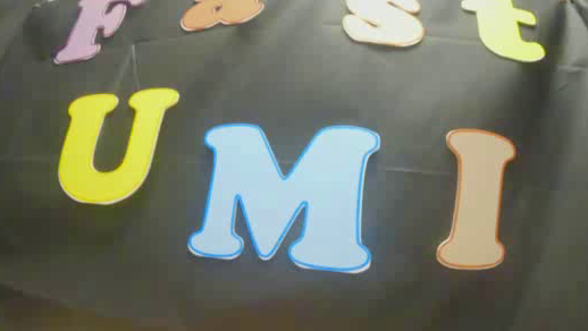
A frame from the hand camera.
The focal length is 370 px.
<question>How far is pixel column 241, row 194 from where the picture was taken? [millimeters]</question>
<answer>Roughly 684 millimeters</answer>
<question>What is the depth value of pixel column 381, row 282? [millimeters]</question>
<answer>Roughly 616 millimeters</answer>
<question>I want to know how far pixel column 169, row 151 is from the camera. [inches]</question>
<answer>Roughly 29.0 inches</answer>
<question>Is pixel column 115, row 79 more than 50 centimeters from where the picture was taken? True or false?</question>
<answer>True</answer>
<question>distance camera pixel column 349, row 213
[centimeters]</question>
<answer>Roughly 64.6 centimeters</answer>
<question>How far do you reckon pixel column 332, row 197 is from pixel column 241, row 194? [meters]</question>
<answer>Roughly 0.171 meters</answer>
